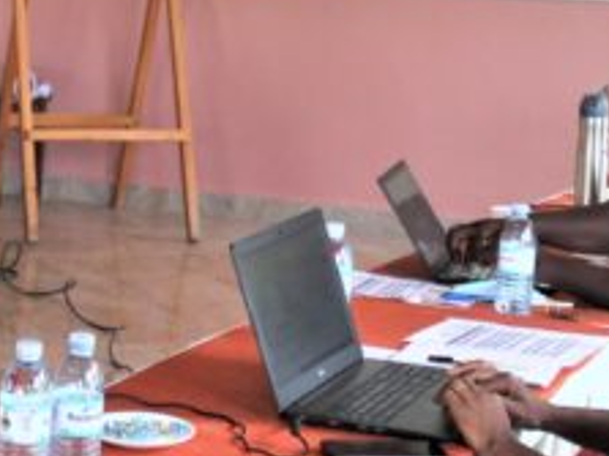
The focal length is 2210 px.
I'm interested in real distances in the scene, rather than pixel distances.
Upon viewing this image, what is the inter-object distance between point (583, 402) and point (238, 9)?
5.70 m

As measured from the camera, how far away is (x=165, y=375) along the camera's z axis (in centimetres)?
359

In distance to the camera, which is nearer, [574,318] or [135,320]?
[574,318]

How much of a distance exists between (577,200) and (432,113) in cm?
362

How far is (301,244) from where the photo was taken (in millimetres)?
3582

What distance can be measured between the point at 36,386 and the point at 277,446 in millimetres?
497

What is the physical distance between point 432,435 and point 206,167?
644 centimetres

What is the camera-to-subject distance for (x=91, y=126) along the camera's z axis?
30.3 feet

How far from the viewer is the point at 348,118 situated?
367 inches

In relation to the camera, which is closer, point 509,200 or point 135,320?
point 135,320

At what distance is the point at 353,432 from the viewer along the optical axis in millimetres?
3299

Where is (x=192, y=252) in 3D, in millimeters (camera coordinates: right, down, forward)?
(-446, 98, 8797)

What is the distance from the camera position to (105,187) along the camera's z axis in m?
9.82

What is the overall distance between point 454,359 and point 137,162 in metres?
6.04

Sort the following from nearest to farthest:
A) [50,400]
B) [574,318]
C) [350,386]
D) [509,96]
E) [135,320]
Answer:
1. [50,400]
2. [350,386]
3. [574,318]
4. [135,320]
5. [509,96]

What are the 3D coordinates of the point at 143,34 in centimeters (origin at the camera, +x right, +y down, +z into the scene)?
(-70, -84, 952)

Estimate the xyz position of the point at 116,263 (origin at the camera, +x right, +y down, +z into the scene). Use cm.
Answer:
(-72, 14, 848)

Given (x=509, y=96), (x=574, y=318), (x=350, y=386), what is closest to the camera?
(x=350, y=386)

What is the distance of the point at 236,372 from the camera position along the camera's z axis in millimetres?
3640

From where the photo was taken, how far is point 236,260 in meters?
3.31

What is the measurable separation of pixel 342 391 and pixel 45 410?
755 mm

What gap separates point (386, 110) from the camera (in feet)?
30.3
